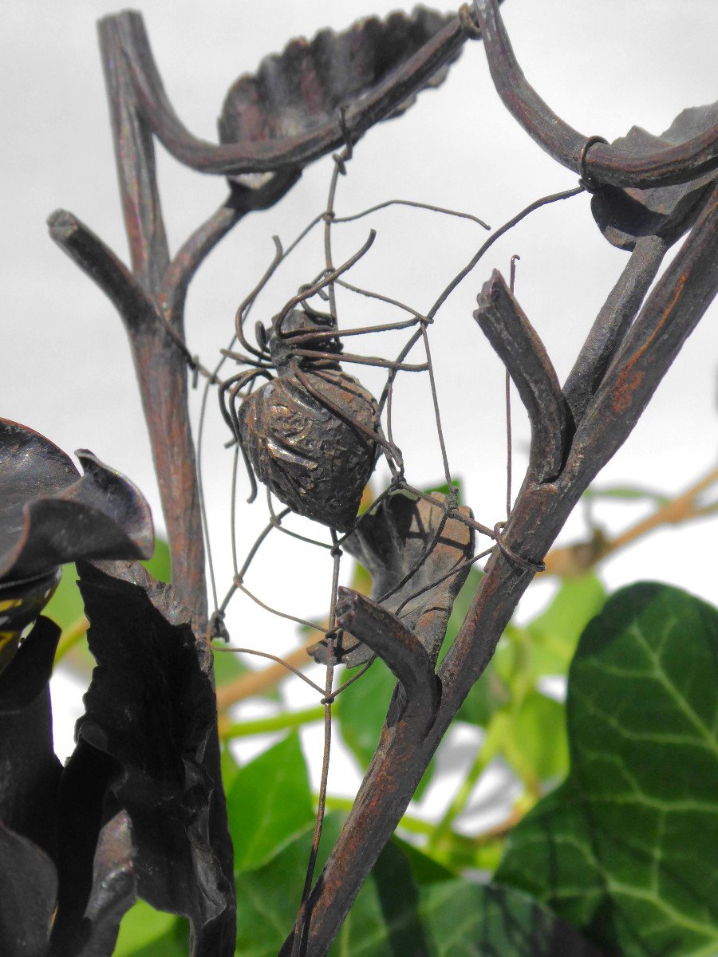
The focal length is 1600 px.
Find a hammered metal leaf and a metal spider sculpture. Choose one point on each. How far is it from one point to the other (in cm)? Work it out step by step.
Hammered metal leaf: at (325, 76), depth ≈ 32.7 cm
Metal spider sculpture: at (308, 406), depth ≈ 26.2 cm
Gap across the image ≈ 7.0 cm
Depth gap = 32.7 - 26.2 = 6.5 cm
Straight-line distance = √(gap across the image² + depth gap²) = √(7.0² + 6.5²) = 9.6 cm
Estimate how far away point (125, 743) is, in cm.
25.2
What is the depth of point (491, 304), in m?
0.227
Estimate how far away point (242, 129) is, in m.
0.330
